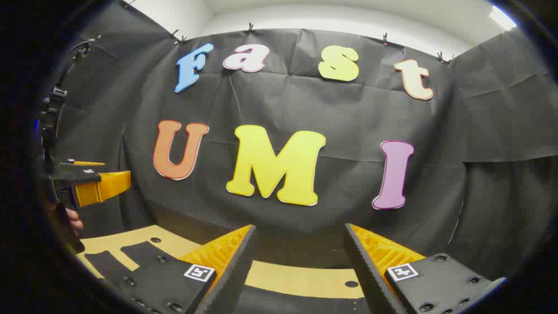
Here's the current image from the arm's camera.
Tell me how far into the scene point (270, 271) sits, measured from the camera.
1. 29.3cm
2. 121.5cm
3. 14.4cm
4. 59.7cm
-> 4
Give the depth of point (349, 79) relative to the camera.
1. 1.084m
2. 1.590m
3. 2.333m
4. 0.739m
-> 4
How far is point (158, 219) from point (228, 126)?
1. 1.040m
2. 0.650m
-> 2
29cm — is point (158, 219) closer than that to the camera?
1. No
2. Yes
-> 1
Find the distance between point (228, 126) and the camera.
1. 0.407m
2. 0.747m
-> 2
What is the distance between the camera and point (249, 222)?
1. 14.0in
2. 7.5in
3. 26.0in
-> 3
